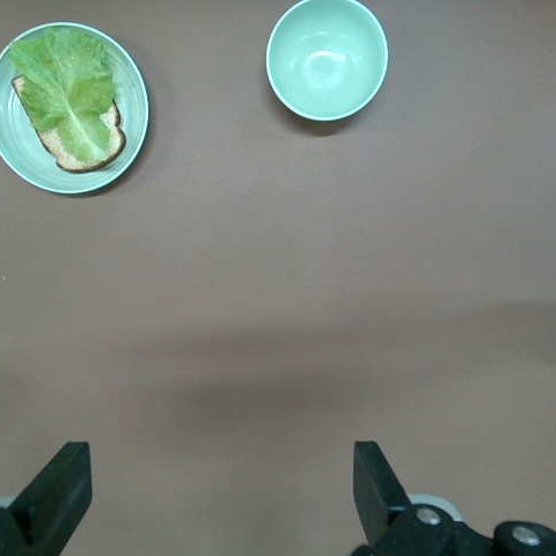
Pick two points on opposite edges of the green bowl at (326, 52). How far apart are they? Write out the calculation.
Real span ≈ 13.7 cm
Opposite edges: (266, 60), (387, 60)
Span in pixels = 387 − 266 = 121 px
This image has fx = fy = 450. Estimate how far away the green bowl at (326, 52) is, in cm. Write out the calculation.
Distance from the camera = focal length × real span / span in pixels = 450 × 13.7 / 121 = 51.0 cm
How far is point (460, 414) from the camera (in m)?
0.60
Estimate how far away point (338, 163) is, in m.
0.56
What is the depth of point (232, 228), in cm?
57.8
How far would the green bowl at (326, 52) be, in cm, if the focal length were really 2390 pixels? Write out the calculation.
Distance from the camera = focal length × real span / span in pixels = 2390 × 13.7 / 121 = 270.6 cm
